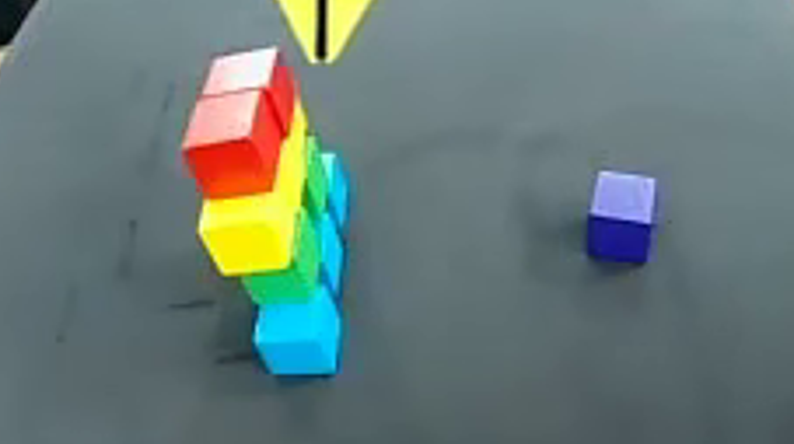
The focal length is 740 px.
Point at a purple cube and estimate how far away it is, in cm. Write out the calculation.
Pixel: (620, 222)
Endpoints: (617, 259), (625, 172)
Apparent span = √((625 − 617)² + (259 − 172)²) = 87 px
True span ≈ 4.2 cm
Depth = focal length × true span / apparent span = 740 × 4.2 / 87 = 35.7 cm
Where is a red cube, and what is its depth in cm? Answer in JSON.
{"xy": [232, 141], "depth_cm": 26.5}
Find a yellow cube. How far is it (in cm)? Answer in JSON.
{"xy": [246, 235], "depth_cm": 28.5}
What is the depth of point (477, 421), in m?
0.314
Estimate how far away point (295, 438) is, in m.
0.322
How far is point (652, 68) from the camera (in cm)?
43.6
